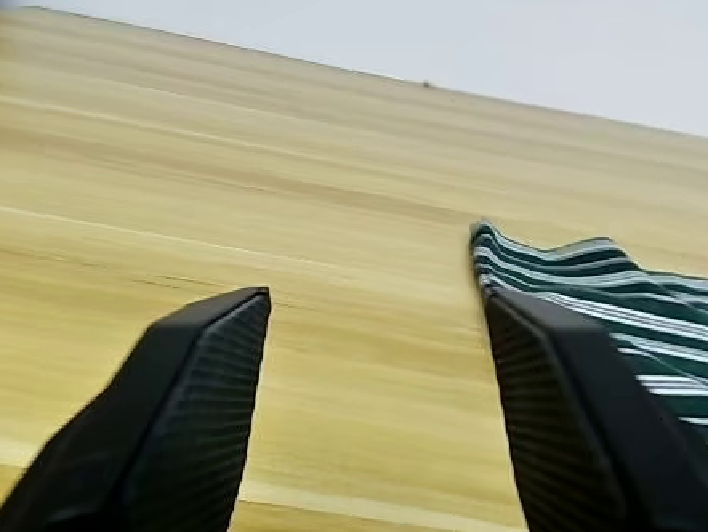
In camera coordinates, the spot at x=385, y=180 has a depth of 43 cm.
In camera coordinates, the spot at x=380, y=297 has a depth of 28 cm.
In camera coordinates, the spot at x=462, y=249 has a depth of 35 cm.
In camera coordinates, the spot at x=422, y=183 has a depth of 44 cm.
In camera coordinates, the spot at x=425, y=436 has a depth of 20 cm.
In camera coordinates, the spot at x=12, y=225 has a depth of 27 cm.
